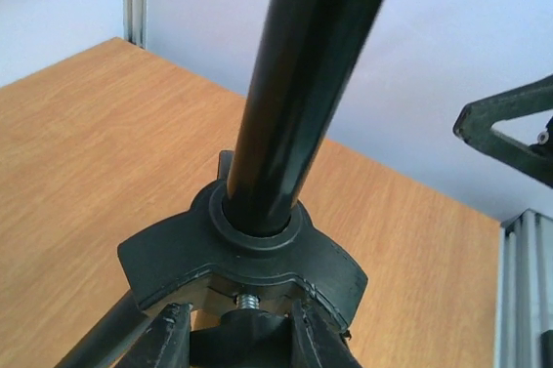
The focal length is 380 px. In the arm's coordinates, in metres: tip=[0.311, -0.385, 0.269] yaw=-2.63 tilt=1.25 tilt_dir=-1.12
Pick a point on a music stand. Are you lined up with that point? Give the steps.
Music stand: pixel (304, 76)
Spot straight below the gripper: (239, 325)
Error right in the image: about 0.001 m
Error up in the image: about 0.020 m
Image right, in the arm's axes = (cos(yaw), sin(yaw)) = (cos(-2.63), sin(-2.63)) = (-0.872, -0.490)
Image up, in the arm's axes = (-sin(yaw), cos(yaw)) = (0.490, -0.872)
Move = error right * image right + error up * image up = 0.001 * (-0.872, -0.490) + 0.020 * (0.490, -0.872) = (0.009, -0.018) m
Goal = tip + move = (0.311, -0.385) + (0.009, -0.018) = (0.320, -0.403) m
Distance to move = sqrt(0.009^2 + (-0.018)^2) = 0.02012 m
Lined up (within 0.02 m)? 0.02012 >= 0.02, so no
